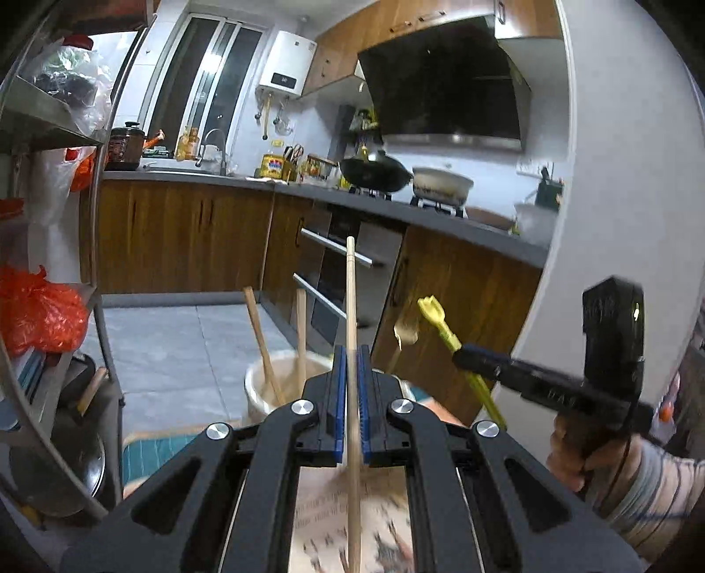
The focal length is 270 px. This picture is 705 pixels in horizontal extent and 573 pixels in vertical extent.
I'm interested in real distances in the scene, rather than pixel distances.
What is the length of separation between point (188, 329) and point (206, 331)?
0.345 ft

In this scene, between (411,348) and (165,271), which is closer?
(411,348)

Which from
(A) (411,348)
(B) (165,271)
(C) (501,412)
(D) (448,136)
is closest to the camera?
(C) (501,412)

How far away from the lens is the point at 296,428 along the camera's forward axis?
0.07m

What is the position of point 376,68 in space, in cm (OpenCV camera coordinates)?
(15.2, -119.8, 110.2)

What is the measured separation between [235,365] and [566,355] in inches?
46.82

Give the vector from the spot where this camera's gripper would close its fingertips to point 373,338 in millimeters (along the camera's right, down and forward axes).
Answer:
(78, 121, 726)

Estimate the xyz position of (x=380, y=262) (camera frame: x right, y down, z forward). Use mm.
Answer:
(96, -82, 820)

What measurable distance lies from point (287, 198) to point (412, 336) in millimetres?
1263

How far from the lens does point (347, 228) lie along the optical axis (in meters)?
0.96

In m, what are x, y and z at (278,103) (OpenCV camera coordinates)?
(-0.543, -1.435, 1.686)

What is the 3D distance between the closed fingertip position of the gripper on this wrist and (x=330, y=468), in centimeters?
12.0

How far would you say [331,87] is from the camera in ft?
4.61

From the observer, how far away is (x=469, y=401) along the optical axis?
573 mm

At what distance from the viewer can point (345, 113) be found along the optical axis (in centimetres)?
172.4

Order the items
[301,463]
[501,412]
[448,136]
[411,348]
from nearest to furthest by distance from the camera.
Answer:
[301,463], [501,412], [411,348], [448,136]

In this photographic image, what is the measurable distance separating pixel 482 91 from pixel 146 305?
6.685ft

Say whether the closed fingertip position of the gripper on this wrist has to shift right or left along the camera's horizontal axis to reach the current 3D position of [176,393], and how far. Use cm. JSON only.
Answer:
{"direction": "left", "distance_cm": 66.2}

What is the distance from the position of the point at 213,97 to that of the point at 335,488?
2.35m

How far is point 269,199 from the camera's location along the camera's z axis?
4.916 ft

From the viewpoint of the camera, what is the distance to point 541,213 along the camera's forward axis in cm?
49.6

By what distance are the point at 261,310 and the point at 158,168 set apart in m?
1.25

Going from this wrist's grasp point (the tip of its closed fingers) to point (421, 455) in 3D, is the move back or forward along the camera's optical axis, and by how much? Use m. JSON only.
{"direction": "back", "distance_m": 0.071}

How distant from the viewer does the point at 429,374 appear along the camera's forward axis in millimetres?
678

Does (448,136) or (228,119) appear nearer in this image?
(448,136)

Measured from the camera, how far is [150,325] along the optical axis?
3.765ft

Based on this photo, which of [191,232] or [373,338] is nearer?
[373,338]
